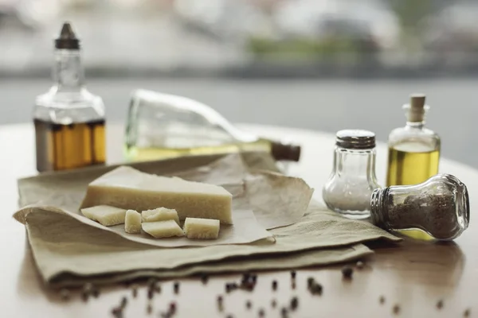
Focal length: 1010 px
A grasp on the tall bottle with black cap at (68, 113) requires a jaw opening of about 3 inches.
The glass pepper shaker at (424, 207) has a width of 2 inches.
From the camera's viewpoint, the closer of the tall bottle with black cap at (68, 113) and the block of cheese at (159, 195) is the block of cheese.
